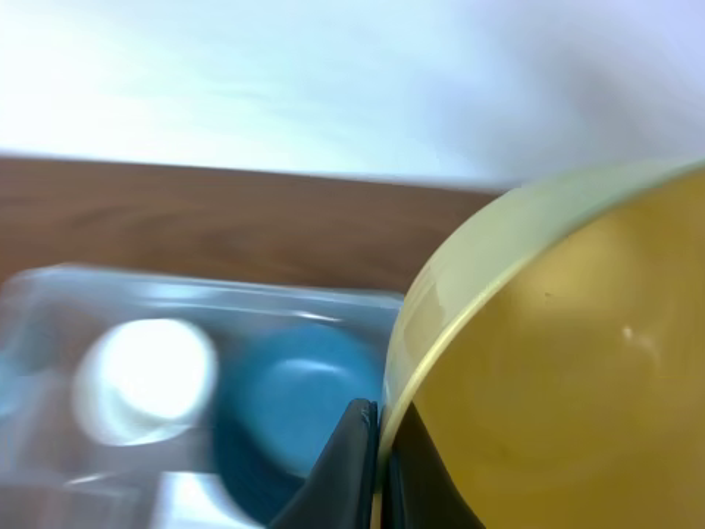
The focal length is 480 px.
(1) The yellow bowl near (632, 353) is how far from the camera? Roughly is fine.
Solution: 0.15 m
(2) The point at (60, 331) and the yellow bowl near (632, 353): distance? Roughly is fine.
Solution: 0.63 m
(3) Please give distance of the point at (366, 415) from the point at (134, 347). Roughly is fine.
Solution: 0.50 m
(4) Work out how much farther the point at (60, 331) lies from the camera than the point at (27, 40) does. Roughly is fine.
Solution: 0.09 m
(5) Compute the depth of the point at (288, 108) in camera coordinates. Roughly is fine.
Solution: 0.52 m
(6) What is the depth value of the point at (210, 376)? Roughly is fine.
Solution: 0.50 m
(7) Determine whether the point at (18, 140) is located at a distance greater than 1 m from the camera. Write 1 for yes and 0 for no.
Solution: 0
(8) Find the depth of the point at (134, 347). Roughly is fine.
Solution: 0.53 m
